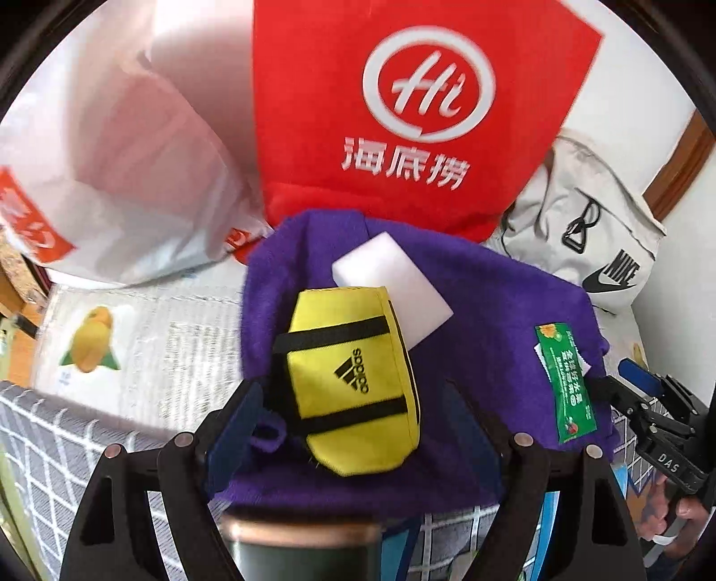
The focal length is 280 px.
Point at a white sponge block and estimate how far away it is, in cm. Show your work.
Location: (394, 277)
Edges: (355, 249), (428, 336)
Span in pixels = sqrt((428 - 355)**2 + (336 - 249)**2) = 114 px
Real span ~ 7.9 cm
Depth = focal length * real span / span in pixels = 280 * 7.9 / 114 = 19.4 cm
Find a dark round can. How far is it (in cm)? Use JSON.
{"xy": [304, 541], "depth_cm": 9.1}
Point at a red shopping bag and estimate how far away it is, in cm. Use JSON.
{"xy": [403, 112], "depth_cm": 14.3}
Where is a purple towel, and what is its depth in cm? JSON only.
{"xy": [492, 322], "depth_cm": 23.3}
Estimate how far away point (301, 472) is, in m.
0.134
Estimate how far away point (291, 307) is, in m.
0.186
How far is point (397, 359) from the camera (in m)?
0.157
